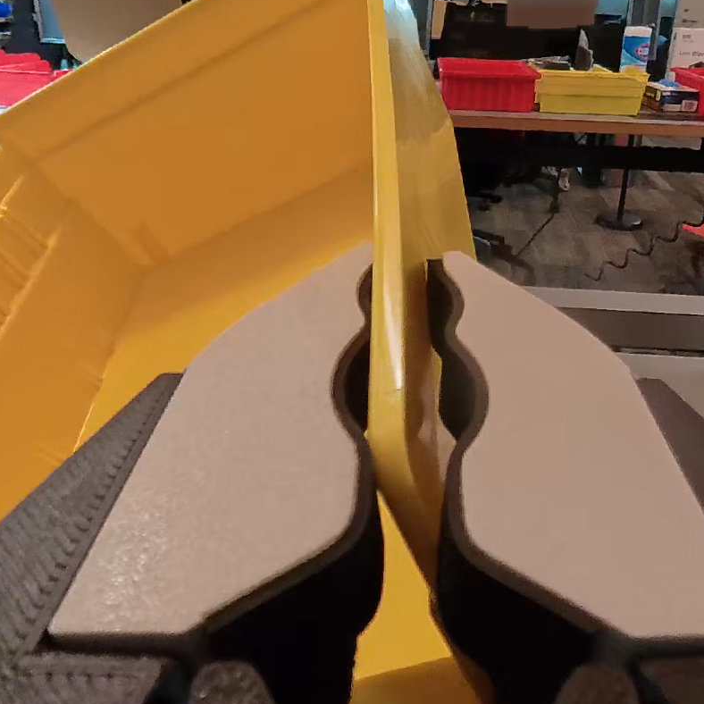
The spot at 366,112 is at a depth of 12.7 inches.
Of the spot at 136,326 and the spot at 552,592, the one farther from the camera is the spot at 136,326.
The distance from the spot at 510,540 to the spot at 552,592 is 0.3 inches.
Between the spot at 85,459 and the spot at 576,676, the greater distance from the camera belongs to the spot at 85,459.
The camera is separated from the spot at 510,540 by 2.8 inches.
